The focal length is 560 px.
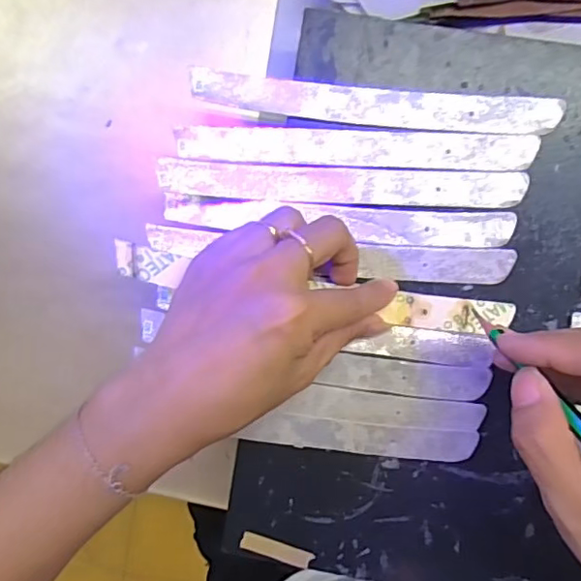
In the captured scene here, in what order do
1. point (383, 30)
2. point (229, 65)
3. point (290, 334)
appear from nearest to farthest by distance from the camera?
1. point (290, 334)
2. point (383, 30)
3. point (229, 65)

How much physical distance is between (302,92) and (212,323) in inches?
5.43

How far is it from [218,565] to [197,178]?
1.125ft

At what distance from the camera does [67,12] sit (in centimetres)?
35.0

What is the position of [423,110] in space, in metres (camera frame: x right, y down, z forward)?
(0.069, -0.093, 0.291)

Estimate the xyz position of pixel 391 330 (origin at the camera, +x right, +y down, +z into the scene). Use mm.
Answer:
(55, 22, 303)

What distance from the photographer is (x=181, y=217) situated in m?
0.32

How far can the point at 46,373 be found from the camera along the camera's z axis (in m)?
0.38

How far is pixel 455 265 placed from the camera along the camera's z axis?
0.30 m

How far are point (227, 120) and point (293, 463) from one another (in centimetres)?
20.9

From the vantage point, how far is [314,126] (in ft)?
0.97

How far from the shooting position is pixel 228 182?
301 mm

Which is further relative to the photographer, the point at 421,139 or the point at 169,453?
the point at 421,139

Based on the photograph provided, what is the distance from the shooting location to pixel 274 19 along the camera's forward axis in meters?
0.34

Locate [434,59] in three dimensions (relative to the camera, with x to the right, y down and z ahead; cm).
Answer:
(7.4, -11.9, 28.9)

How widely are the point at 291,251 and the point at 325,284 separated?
0.06m

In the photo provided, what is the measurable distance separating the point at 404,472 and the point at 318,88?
0.21 metres

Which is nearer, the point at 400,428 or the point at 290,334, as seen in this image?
the point at 290,334

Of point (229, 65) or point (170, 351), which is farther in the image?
point (229, 65)

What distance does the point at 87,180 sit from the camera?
35.9cm

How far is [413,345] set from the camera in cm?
30.1

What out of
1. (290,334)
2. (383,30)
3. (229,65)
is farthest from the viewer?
(229,65)

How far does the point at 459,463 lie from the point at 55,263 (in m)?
0.28
